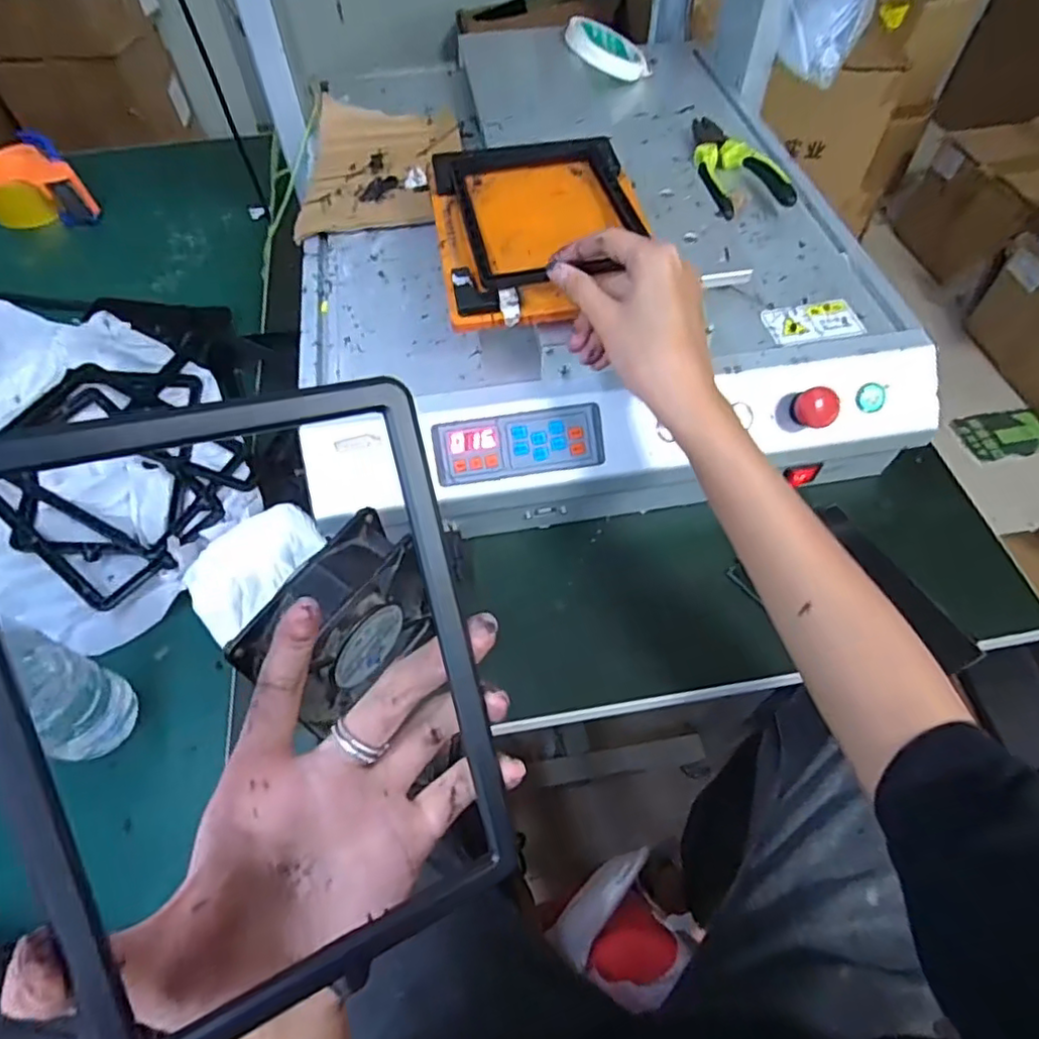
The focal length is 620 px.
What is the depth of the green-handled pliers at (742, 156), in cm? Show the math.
Opposite edges: (693, 119), (795, 204)
Real span parallel to the image plane ≈ 12.1 cm
Apparent span = sqrt((795 - 693)^2 + (204 - 119)^2) = 133 px
Distance = focal length * real span / apparent span = 620 * 12.1 / 133 = 56.4 cm
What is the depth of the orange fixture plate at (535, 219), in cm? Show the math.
Opposite edges: (438, 246), (648, 224)
Real span parallel to the image plane ≈ 15.4 cm
Apparent span = sqrt((648 - 438)^2 + (246 - 224)^2) = 211 px
Distance = focal length * real span / apparent span = 620 * 15.4 / 211 = 45.3 cm
